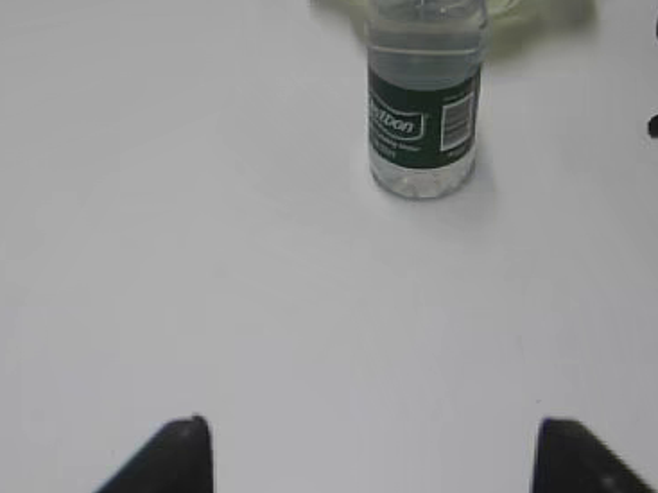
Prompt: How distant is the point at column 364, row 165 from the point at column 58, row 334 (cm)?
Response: 18.7 cm

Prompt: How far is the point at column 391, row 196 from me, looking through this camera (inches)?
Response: It's 18.9 in away.

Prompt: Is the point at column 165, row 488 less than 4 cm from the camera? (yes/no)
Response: no

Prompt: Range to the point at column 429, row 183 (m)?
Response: 0.466 m, roughly.

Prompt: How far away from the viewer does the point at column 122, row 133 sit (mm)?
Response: Roughly 521 mm.

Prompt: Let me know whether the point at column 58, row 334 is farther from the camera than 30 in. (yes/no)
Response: no

